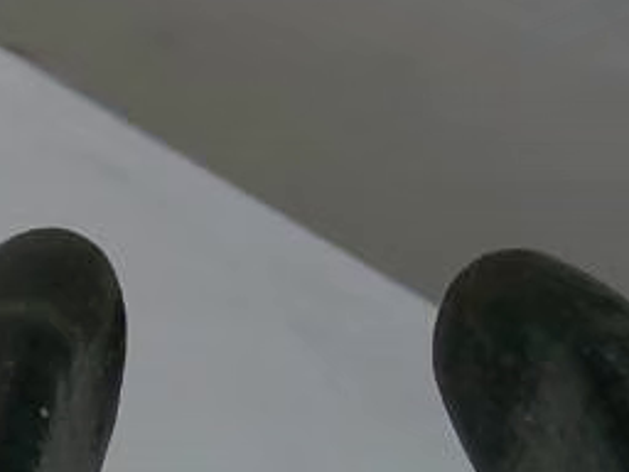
<question>distance camera the surface at column 77, row 279
Answer in m. Digits only.</question>
<answer>0.083</answer>
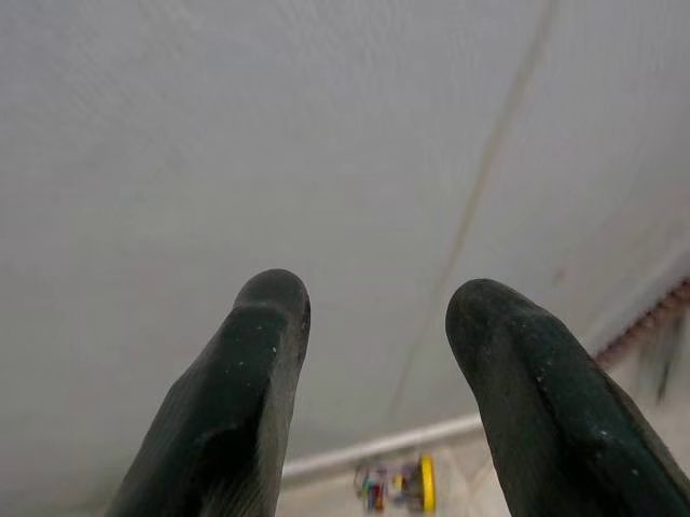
<question>distance camera the surface at column 581, row 93
Answer in m. Digits only.</question>
<answer>0.236</answer>
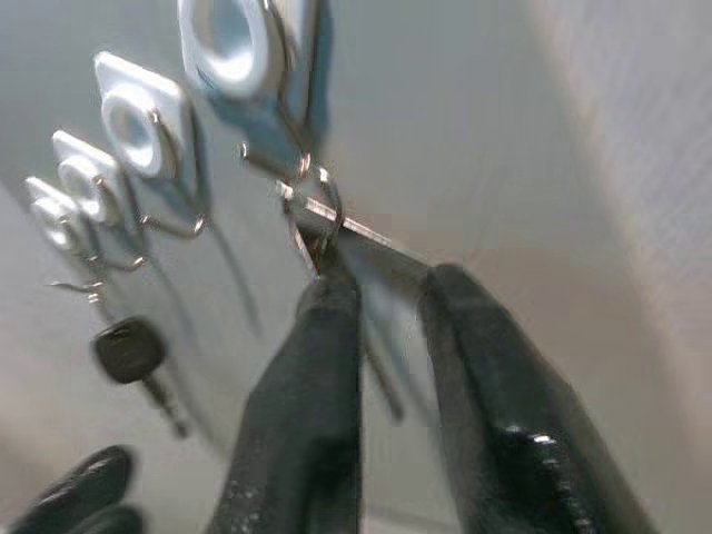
<question>distance camera the surface at column 349, row 115
Answer in m. Digits only.</question>
<answer>0.121</answer>
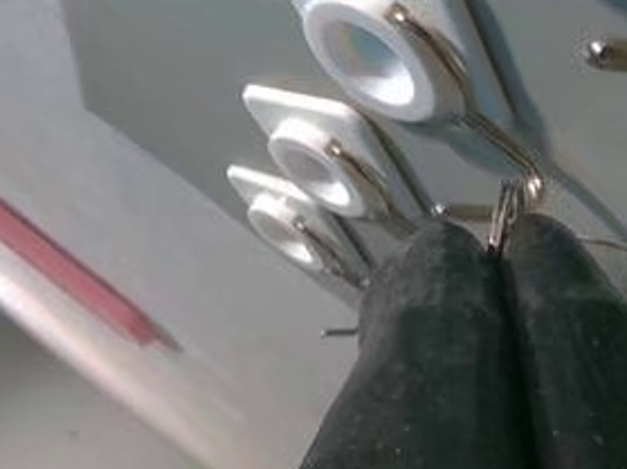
<question>distance camera the surface at column 394, row 72
Answer in m. Digits only.</question>
<answer>0.183</answer>
